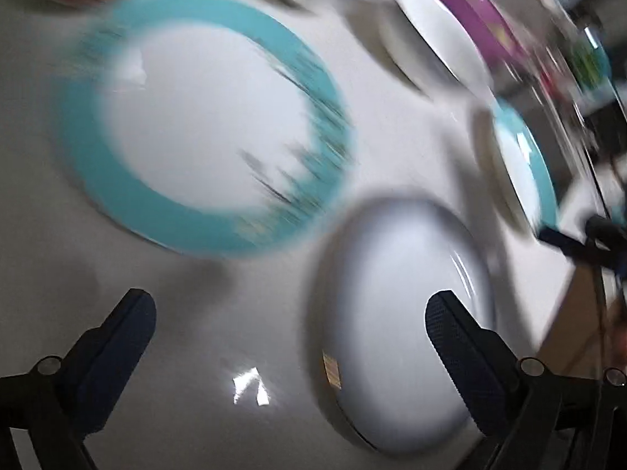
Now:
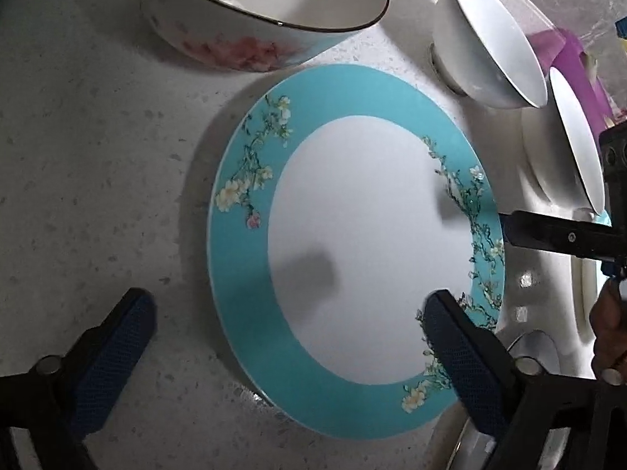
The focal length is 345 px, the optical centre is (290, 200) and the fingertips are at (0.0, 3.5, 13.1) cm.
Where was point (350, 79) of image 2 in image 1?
[176, 2]
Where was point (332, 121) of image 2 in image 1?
[164, 30]
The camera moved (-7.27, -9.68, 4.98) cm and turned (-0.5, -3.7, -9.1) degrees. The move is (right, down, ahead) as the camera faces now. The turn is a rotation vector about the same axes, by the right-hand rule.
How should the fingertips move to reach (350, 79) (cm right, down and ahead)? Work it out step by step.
Match in image 1: (176, 2)
Lens distortion: too large to triangulate
Depth ≈ 18.4 cm
Right of the camera ≈ 3.4 cm
Down from the camera ≈ -6.8 cm
Offset = (right, down, depth) − fingertips = (3.4, -6.8, 18.4) − (0.0, 3.5, 13.1) = (3.4, -10.3, 5.3) cm
Between the fingers? no
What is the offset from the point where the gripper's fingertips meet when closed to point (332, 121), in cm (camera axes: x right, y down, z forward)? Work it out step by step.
Match in image 1: (164, 30)
Lens distortion: too large to triangulate
Depth ≈ 18.0 cm
Right of the camera ≈ 2.3 cm
Down from the camera ≈ -4.3 cm
Offset = (right, down, depth) − fingertips = (2.3, -4.3, 18.0) − (0.0, 3.5, 13.1) = (2.3, -7.8, 4.9) cm
Between the fingers? no
